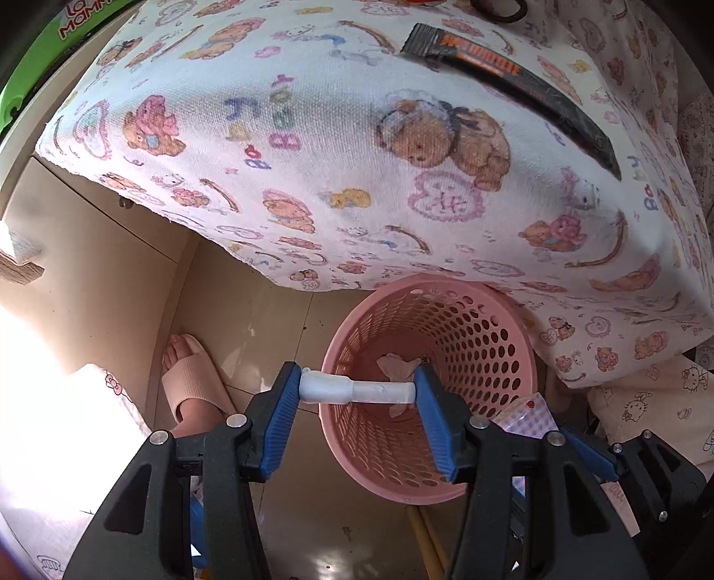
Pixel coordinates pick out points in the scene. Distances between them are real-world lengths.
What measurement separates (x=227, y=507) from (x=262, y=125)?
0.097 metres

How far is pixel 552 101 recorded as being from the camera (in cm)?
6.1

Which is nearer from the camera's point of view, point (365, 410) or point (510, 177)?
point (510, 177)

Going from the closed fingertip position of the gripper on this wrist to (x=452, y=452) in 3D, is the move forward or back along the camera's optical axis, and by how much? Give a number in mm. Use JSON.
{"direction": "back", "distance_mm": 63}

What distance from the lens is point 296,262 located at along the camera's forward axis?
31.5cm

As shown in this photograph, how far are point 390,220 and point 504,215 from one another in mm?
46

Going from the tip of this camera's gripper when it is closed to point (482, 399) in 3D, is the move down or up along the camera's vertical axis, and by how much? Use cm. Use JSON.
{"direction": "down", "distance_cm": 10.8}

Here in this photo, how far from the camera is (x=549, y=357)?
0.917 feet

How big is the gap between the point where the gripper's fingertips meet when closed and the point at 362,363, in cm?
33.1

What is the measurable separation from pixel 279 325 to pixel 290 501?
341 mm

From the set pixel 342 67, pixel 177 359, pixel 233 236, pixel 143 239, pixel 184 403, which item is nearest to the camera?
pixel 342 67

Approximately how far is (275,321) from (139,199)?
351 millimetres

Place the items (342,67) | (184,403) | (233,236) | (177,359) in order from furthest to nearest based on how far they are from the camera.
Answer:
1. (177,359)
2. (184,403)
3. (233,236)
4. (342,67)

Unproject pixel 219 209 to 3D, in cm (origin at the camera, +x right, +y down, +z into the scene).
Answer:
(-7.6, -5.0, 13.5)

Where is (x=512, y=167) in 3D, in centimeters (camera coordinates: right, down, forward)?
(4.3, -3.6, 6.0)

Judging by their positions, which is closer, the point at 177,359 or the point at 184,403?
the point at 184,403

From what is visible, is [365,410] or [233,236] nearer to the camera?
[233,236]

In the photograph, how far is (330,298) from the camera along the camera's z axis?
0.479 meters

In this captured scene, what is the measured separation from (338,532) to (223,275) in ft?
1.809

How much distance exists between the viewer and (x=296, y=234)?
16.2cm

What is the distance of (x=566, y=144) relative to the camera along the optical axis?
0.062 m

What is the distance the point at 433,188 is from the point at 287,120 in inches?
1.81

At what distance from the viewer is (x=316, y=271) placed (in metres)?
0.344

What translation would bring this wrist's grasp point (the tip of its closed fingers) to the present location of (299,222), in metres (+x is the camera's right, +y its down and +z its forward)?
(-0.029, -0.074, 0.006)

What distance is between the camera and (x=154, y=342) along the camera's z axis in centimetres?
38.3

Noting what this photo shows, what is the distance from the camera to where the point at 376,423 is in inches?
16.70

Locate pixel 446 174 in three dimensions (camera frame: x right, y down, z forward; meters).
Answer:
(0.025, -0.034, 0.067)
